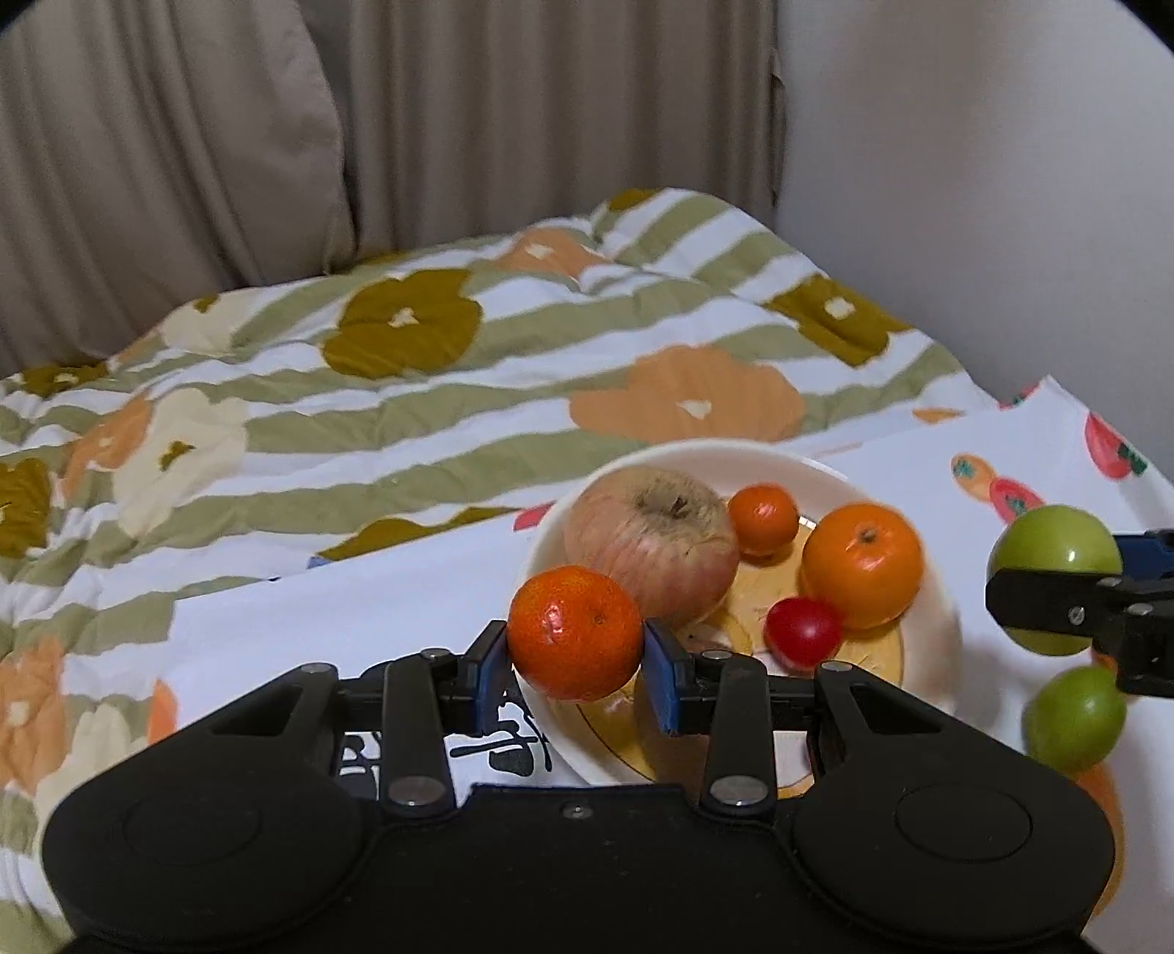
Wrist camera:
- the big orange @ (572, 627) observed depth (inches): 5.2
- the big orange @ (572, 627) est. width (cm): 3.5
